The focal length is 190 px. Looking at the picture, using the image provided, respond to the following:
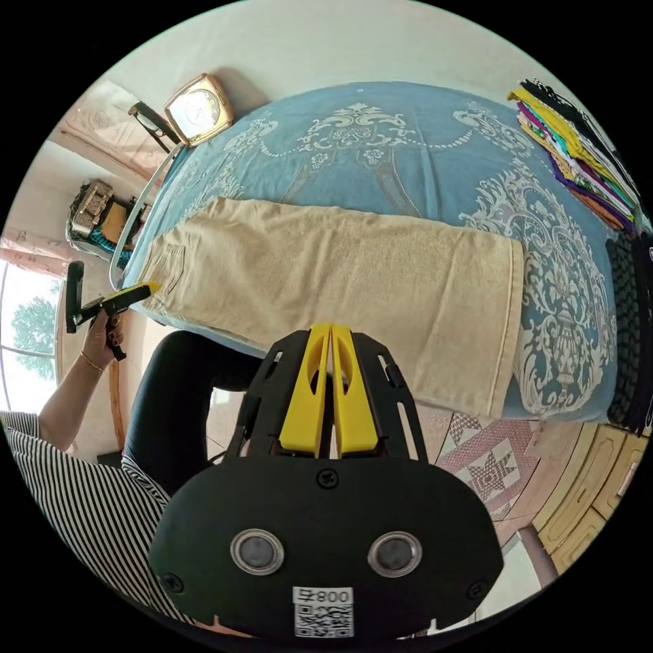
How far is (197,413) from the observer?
30.7 centimetres

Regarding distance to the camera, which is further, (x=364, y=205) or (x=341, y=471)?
(x=364, y=205)

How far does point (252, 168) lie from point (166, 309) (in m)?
0.376

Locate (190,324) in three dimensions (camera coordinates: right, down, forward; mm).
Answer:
(-236, -17, 281)

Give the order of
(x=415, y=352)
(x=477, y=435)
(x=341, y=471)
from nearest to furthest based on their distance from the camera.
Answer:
(x=341, y=471) → (x=415, y=352) → (x=477, y=435)

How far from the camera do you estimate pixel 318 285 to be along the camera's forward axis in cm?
22.7

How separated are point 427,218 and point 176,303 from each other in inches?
17.96

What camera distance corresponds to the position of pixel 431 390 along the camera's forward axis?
0.174 metres

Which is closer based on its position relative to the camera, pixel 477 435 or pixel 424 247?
pixel 424 247

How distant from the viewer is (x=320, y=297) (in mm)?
224

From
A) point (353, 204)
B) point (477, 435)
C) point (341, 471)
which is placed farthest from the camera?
point (477, 435)

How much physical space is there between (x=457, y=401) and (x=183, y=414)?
430 millimetres

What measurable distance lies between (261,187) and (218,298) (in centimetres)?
24.6

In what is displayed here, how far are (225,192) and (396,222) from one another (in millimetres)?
411

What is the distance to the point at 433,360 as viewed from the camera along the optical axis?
178 millimetres

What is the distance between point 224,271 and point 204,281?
5.3 cm

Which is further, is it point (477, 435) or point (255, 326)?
point (477, 435)

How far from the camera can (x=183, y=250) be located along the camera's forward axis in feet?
1.128

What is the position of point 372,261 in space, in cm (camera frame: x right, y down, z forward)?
(5.4, -8.6, 21.5)

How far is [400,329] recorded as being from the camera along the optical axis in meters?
0.193

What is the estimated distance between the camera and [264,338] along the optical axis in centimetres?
23.1

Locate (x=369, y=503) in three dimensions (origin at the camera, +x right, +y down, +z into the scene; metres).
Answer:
(0.011, 0.046, 0.039)

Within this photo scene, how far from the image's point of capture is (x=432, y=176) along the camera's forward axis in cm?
20.5
